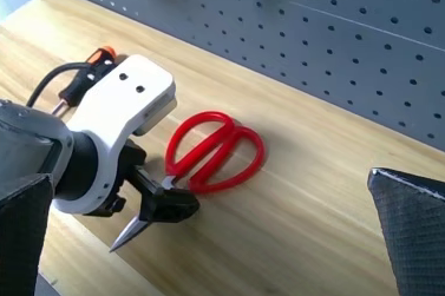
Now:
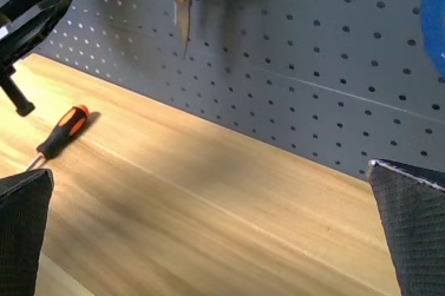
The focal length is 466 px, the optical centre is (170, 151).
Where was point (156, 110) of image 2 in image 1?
[192, 55]
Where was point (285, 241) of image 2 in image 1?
[341, 211]
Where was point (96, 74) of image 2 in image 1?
[123, 12]
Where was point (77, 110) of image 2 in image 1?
[103, 52]
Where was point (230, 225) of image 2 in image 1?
[278, 191]
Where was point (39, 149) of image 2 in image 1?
[61, 95]
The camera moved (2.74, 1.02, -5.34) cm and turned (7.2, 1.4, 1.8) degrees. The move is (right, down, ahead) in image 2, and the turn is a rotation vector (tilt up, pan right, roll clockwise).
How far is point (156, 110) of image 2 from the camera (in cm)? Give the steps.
Same point in image 1: (192, 55)
Lens distortion: small
Without the rotation = (192, 55) rotated by (-7.2, -1.4, -1.8) degrees = (178, 114)
Disparity in x = 178 - 156 = 22 px
Pixels from centre = 178 - 170 = 8 px
Depth = (focal length * move right - pixels from centre * move ahead) / disparity = (466 * 2.74 - 8 * (-5.34)) / 22 = (1276.84 - (-42.72)) / 22 = 1319.56 / 22 = 60.0 cm
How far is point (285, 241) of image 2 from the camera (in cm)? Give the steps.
Same point in image 1: (341, 211)
Lens distortion: small
Without the rotation = (341, 211) rotated by (-7.2, -1.4, -1.8) degrees = (335, 266)
Disparity in x = 335 - 285 = 50 px
Pixels from centre = 335 - 170 = 165 px
Depth = (focal length * move right - pixels from centre * move ahead) / disparity = (466 * 2.74 - 165 * (-5.34)) / 50 = (1276.84 - (-881.1)) / 50 = 2157.94 / 50 = 43.2 cm
